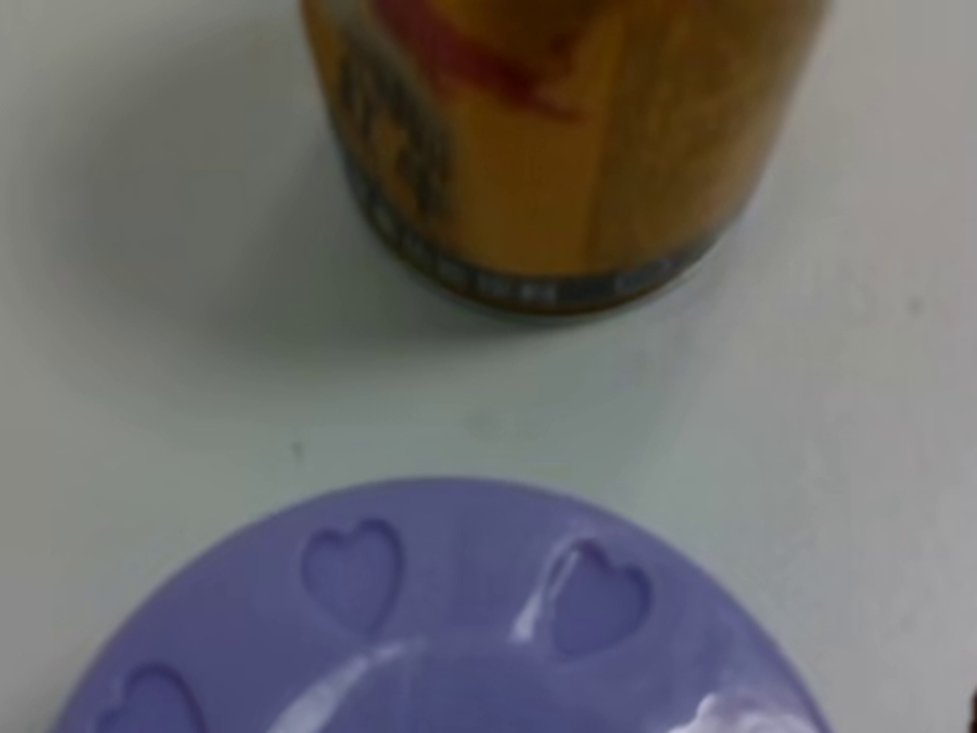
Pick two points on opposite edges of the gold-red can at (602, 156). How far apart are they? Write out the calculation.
True span ≈ 5.7 cm
Edges: (344, 156), (768, 156)
Span in pixels = 768 - 344 = 424 px
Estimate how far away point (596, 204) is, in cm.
14.9
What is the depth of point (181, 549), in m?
0.172
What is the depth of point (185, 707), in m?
0.111
